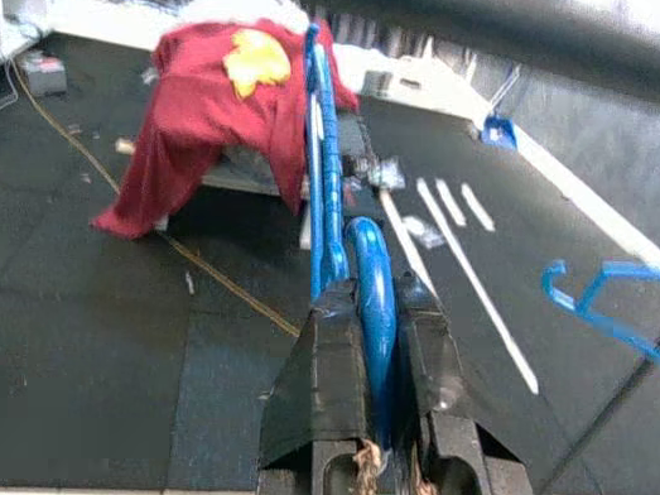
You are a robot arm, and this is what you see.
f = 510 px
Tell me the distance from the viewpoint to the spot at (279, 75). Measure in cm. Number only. 127.6
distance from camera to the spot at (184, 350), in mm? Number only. 1089
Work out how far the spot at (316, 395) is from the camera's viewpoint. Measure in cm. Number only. 6.8
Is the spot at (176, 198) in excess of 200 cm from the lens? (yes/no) No.
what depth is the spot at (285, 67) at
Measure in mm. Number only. 1290
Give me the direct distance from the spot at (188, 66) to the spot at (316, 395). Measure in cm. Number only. 127.4
